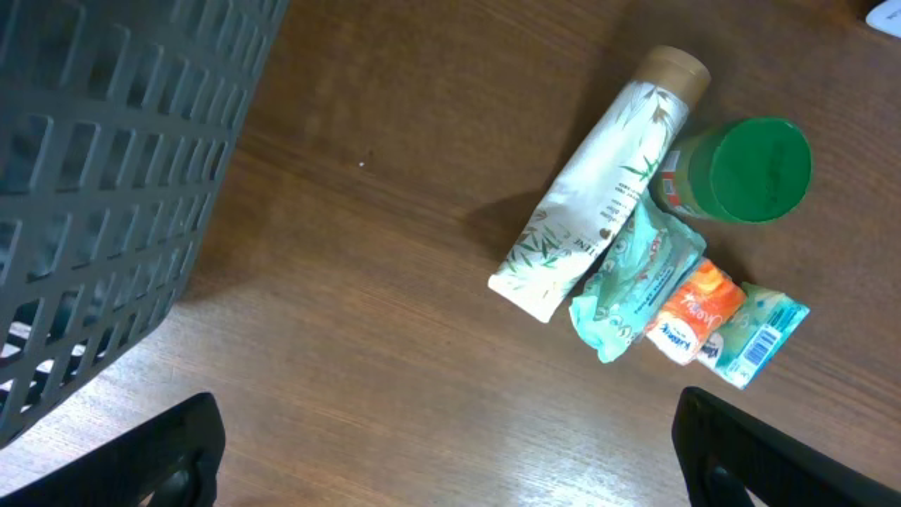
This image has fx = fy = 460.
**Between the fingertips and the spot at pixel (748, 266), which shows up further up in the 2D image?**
The spot at pixel (748, 266).

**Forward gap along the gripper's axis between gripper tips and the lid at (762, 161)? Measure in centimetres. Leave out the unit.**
20.6

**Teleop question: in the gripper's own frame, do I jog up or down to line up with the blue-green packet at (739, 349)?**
down

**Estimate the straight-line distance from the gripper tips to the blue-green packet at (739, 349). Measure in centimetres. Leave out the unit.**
32.2

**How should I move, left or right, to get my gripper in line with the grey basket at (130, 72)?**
left

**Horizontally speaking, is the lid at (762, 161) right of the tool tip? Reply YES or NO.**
YES.

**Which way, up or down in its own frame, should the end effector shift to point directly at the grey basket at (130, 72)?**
up

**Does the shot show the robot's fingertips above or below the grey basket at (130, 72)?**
Below.

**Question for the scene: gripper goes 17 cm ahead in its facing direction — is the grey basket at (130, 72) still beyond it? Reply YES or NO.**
NO.

